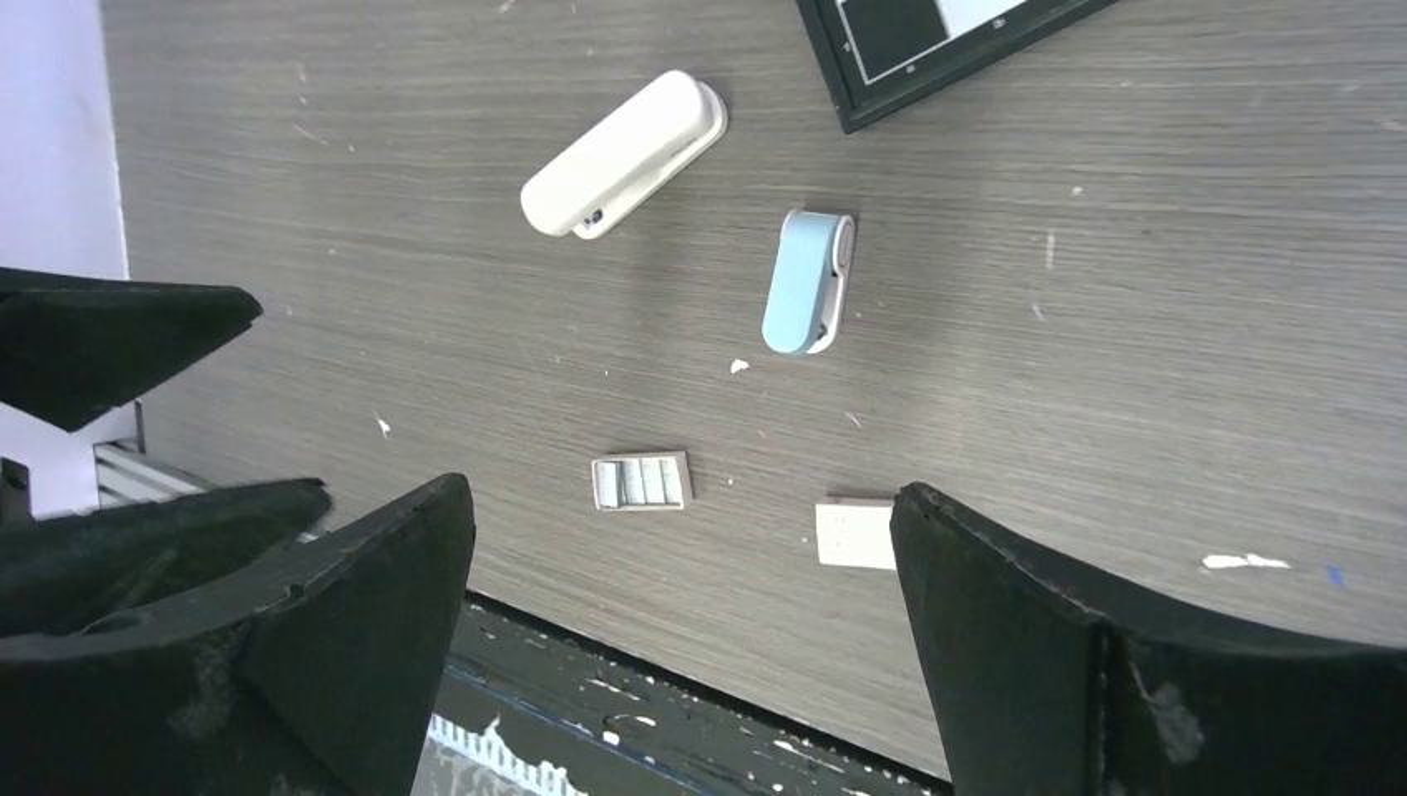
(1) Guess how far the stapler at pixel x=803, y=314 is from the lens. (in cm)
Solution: The depth is 31.1 cm.
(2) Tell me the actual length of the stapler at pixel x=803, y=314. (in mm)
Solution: Best guess, 62 mm.
